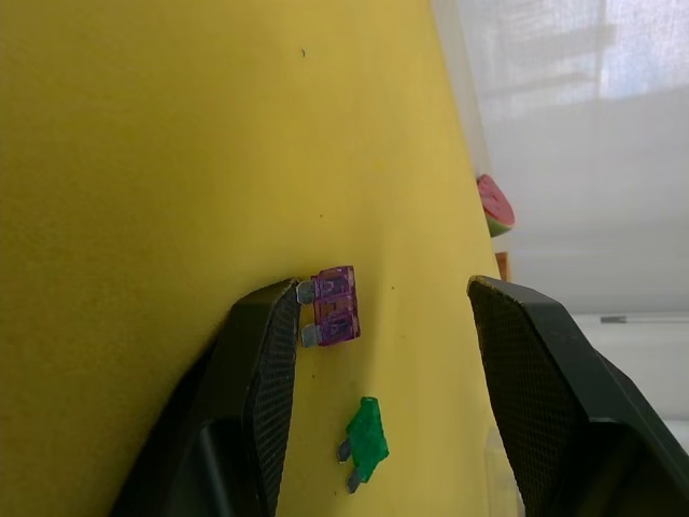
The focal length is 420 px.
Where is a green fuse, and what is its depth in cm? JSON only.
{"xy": [366, 442], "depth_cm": 11.2}
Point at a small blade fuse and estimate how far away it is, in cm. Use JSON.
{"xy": [335, 305], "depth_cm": 9.9}
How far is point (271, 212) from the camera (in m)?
0.098
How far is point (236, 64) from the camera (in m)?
0.092
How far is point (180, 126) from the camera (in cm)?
7.8
